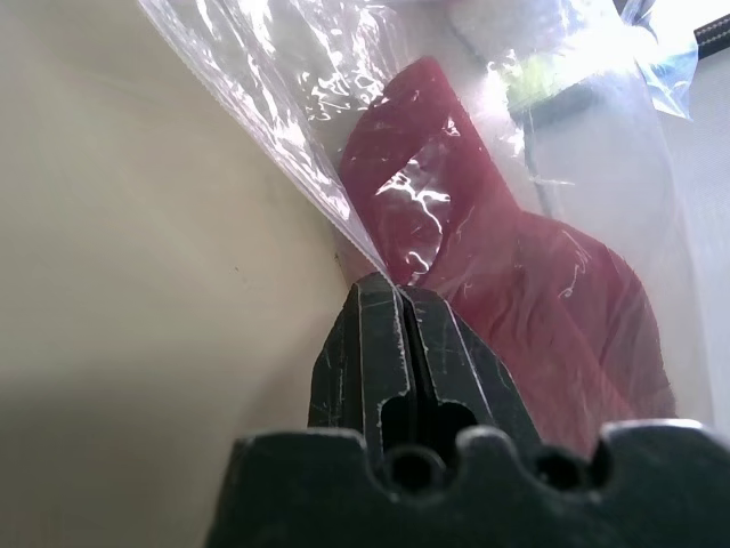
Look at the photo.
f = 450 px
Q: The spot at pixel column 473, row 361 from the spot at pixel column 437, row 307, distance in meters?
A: 0.013
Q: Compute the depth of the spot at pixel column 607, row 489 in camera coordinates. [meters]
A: 0.051
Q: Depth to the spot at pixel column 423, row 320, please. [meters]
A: 0.076
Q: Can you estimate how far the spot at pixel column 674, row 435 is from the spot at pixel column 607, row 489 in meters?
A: 0.015
